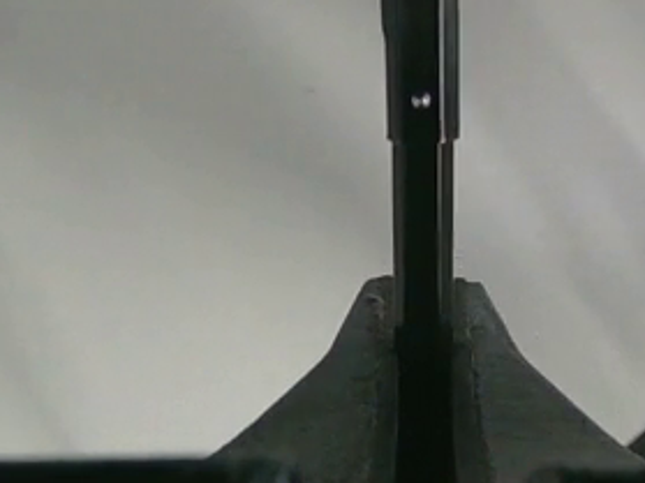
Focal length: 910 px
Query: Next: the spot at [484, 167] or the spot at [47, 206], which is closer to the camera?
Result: spot at [47, 206]
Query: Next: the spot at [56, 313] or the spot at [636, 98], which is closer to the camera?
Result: spot at [56, 313]
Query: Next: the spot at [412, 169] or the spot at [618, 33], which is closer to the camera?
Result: spot at [412, 169]
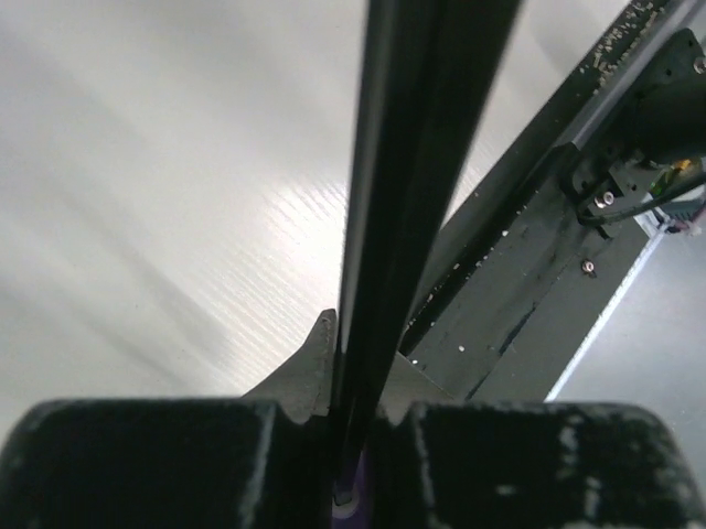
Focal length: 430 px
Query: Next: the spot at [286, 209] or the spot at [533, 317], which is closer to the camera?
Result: spot at [286, 209]
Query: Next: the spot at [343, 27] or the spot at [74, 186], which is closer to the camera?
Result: spot at [74, 186]
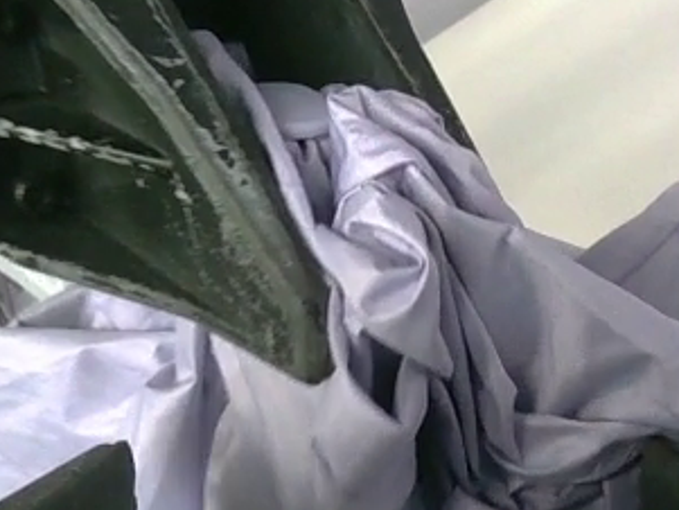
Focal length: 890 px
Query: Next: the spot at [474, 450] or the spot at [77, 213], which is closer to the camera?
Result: spot at [474, 450]
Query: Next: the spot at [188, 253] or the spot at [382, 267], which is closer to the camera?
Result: spot at [382, 267]
